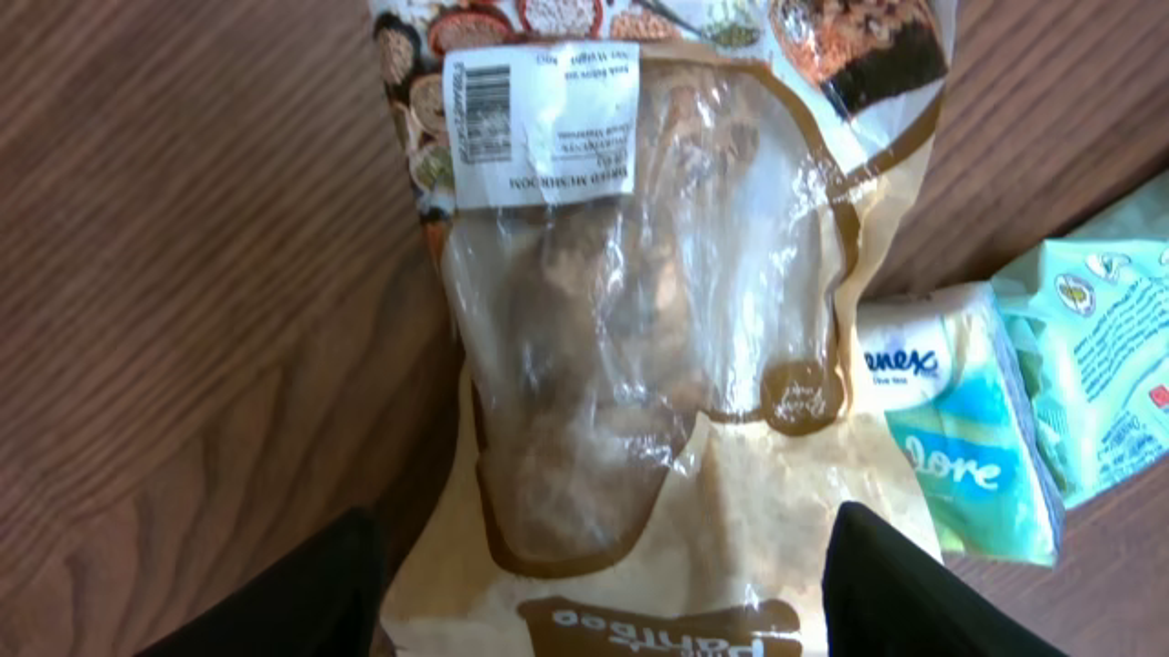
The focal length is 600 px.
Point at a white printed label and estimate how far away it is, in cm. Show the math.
Position in the image: (537, 99)
Edge pixels: (539, 46), (548, 203)
Size in the image = √((548 - 539)² + (203 - 46)²) = 157 px
True size ≈ 3.4 cm
Distance = focal length × true size / size in the image = 600 × 3.4 / 157 = 13.0 cm
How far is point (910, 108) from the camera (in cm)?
14.3
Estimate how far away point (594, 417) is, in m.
0.142
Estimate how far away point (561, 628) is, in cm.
14.3
